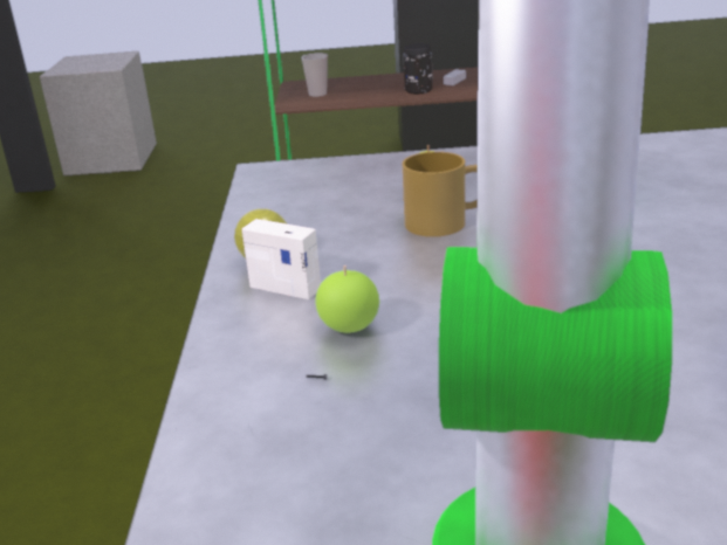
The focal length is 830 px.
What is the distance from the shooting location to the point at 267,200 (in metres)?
1.172

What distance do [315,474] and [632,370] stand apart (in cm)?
32.3

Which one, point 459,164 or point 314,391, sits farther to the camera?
point 459,164

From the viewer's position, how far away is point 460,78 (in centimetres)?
212.6

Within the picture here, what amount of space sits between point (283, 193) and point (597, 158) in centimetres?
83.2

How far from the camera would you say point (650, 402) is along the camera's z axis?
0.412 m

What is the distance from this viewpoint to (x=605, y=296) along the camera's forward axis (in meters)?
0.418

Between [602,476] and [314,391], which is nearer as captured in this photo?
[602,476]

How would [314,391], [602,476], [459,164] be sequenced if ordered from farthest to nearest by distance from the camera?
[459,164] > [314,391] > [602,476]

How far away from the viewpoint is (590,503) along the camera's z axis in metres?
0.477

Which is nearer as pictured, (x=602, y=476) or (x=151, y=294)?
(x=602, y=476)

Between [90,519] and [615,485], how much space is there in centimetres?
129.5

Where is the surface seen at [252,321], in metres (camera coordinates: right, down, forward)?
(-0.118, 0.052, 0.878)

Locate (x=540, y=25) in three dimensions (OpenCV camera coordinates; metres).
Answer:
(0.079, -0.111, 0.375)

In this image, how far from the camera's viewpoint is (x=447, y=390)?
429 mm

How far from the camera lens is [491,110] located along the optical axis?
1.337 ft

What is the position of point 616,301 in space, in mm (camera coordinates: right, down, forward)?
(125, 14, 415)

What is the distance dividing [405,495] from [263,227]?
0.379m

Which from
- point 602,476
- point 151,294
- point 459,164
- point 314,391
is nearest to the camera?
point 602,476

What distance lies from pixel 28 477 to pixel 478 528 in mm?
1501

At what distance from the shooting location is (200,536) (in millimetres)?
607

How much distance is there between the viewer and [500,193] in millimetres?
413

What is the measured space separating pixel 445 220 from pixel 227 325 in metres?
0.311
